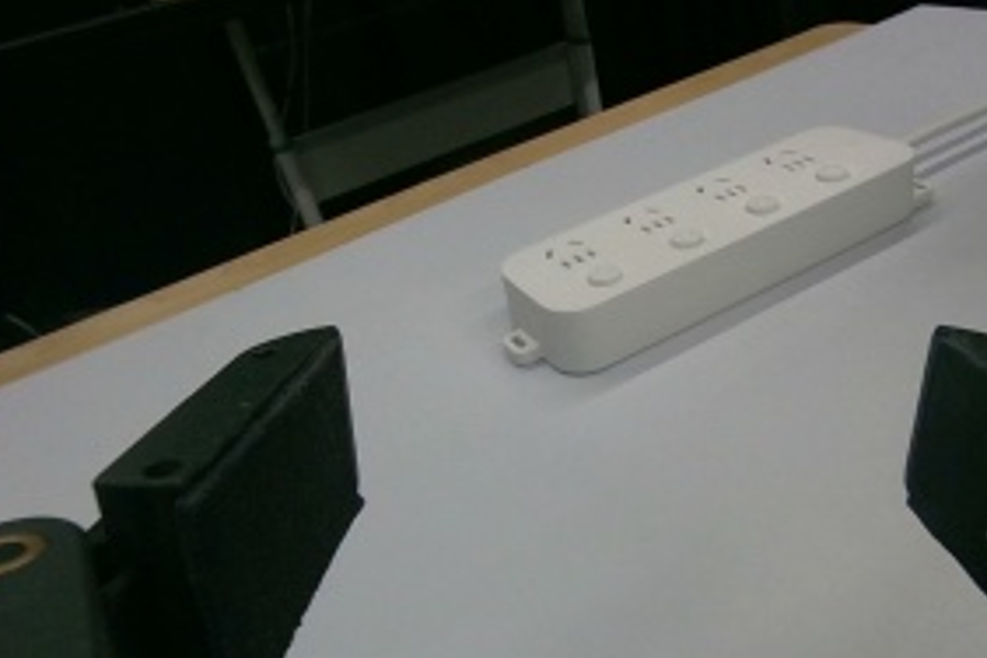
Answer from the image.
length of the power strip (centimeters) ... 20.3
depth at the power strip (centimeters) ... 31.8
